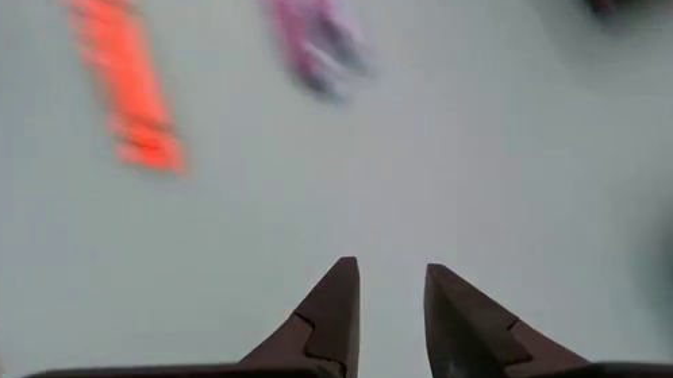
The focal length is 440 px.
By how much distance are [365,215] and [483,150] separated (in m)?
0.065

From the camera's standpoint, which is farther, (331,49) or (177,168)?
(331,49)

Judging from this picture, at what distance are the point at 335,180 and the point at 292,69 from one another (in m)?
0.056

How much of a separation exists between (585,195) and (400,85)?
104 millimetres

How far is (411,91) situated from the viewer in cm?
20.8

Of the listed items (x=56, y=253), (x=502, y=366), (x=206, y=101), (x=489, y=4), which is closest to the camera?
(x=502, y=366)

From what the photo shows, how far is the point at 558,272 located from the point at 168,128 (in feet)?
0.605

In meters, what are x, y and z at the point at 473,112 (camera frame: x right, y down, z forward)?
(0.066, -0.037, 0.209)

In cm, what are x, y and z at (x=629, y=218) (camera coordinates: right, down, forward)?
(14.2, 1.4, 20.4)

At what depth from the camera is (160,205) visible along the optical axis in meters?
0.182

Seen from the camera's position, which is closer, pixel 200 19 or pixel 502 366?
pixel 502 366

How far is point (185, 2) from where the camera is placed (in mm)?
208

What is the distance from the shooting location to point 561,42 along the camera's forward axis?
22.6cm

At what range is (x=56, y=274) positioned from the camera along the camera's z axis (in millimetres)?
170

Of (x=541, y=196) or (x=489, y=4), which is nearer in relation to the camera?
(x=541, y=196)

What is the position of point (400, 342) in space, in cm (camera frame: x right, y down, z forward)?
(2.7, 6.4, 17.8)

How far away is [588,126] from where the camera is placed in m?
0.215

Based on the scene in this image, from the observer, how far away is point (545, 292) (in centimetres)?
19.0

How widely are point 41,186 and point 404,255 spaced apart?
0.495ft

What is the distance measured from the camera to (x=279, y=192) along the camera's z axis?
0.619 ft

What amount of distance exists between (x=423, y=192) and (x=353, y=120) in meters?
0.046

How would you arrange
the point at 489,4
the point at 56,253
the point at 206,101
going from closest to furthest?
the point at 56,253 < the point at 206,101 < the point at 489,4

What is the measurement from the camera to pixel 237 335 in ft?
0.565
